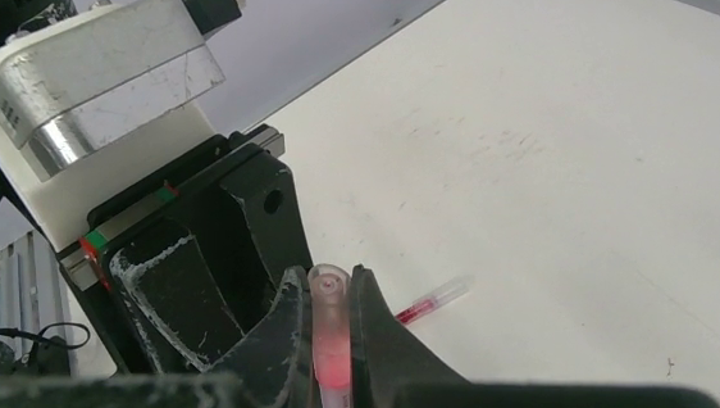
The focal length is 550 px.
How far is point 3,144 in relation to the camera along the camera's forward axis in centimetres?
12.9

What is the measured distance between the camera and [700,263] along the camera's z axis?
15.52 inches

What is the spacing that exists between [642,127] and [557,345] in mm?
217

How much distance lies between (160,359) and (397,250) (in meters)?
0.328

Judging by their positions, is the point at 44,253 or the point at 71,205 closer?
the point at 71,205

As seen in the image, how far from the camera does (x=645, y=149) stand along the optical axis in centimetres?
47.0

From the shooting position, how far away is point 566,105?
53.1 centimetres

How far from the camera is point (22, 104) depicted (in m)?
0.105

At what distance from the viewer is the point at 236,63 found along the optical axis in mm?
731

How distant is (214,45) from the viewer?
70.4cm

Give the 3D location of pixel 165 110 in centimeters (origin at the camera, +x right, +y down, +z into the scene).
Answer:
(-4.2, -2.0, 11.8)

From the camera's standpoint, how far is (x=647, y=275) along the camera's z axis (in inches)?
15.82

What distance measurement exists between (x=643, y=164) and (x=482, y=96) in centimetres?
17.6

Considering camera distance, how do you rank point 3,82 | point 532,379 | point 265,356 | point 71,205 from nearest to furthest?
point 265,356, point 3,82, point 71,205, point 532,379

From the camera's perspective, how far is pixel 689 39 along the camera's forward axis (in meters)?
0.531

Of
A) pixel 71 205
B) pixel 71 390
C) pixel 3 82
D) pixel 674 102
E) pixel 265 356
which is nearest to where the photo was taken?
pixel 71 390

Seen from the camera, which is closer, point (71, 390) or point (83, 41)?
point (71, 390)

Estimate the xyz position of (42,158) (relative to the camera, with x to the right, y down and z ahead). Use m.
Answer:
(-0.068, -0.010, 0.116)

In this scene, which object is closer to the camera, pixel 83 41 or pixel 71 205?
pixel 83 41

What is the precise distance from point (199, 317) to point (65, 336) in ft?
1.616

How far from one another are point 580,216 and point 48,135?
1.373ft

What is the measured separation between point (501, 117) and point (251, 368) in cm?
50.6

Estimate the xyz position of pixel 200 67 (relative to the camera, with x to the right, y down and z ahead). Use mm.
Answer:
(-36, -30, 123)
